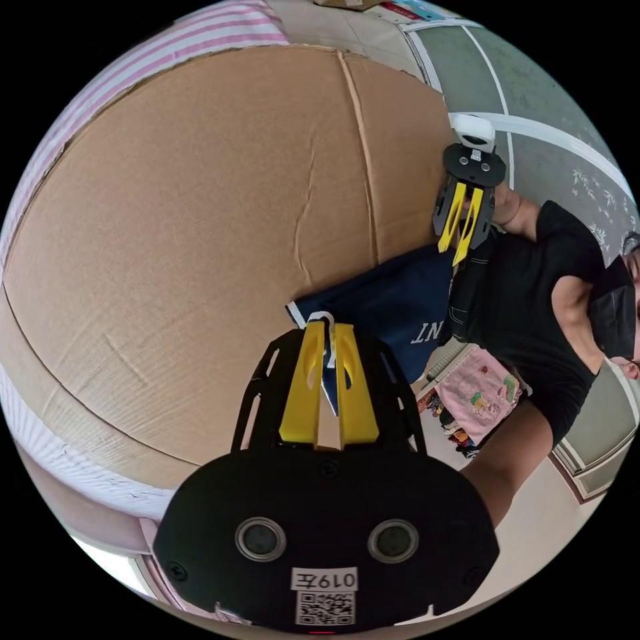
[INFO] the surface at column 261, row 260 distance from viewpoint: 6 in
[INFO] nearest to cam (the surface at column 420, row 253|the surface at column 179, row 305): the surface at column 179, row 305
[INFO] depth at the surface at column 209, row 234: 5 in
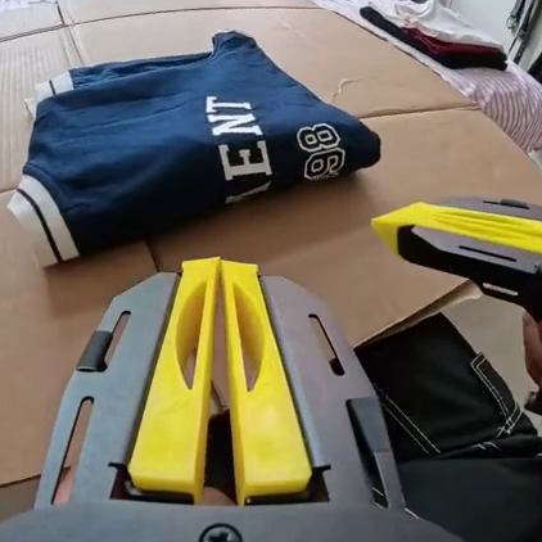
[INFO] the surface at column 12, row 468 distance from viewpoint: 7 in
[INFO] nearest to cam (the surface at column 340, row 121|the surface at column 220, row 184): the surface at column 220, row 184
[INFO] depth at the surface at column 168, row 261: 11 in
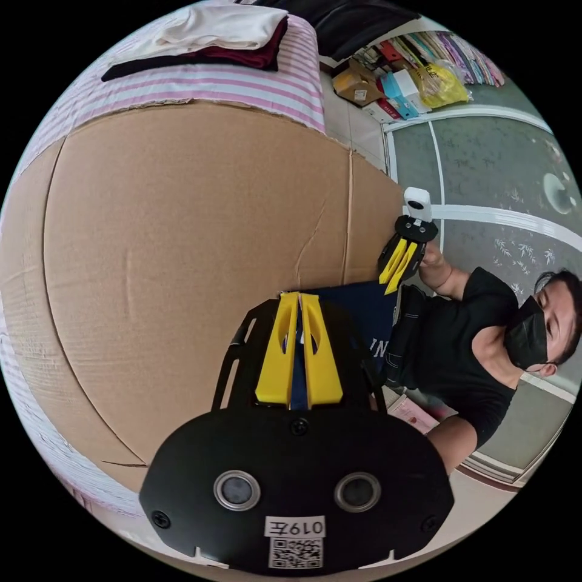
[INFO] the surface at column 154, row 389 distance from viewpoint: 7 in
[INFO] nearest to cam (the surface at column 313, row 233|the surface at column 194, row 196): the surface at column 194, row 196
[INFO] depth at the surface at column 204, row 382: 8 in
